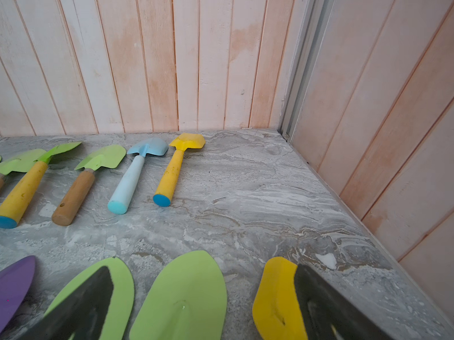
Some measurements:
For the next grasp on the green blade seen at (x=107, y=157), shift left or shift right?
left

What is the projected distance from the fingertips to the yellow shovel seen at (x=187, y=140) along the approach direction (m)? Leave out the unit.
0.289

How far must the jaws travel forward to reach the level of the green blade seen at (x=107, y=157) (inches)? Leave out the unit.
9.9

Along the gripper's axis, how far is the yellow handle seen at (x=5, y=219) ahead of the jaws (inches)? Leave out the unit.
4.6

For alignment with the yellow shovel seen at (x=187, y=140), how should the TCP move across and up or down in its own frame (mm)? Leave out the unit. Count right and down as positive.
(-39, 31)

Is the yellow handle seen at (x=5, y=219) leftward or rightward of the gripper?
left

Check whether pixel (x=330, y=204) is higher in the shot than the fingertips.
yes

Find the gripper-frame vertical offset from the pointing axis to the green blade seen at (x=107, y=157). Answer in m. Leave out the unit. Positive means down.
0.048

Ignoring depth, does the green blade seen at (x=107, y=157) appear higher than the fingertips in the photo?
yes

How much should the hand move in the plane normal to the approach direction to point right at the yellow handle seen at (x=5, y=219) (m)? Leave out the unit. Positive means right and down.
(-0.246, 0.068)

